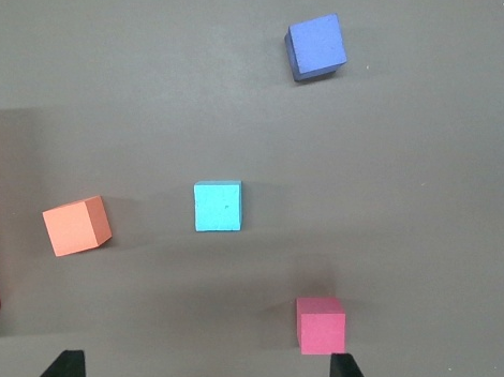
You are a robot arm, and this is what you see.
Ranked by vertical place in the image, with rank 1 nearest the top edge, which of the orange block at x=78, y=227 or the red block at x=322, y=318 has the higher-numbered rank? the red block
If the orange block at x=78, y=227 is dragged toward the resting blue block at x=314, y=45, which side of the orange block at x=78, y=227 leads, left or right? right
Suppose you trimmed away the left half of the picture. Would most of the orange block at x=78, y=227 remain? no
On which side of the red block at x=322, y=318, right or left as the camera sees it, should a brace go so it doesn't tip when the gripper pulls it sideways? left
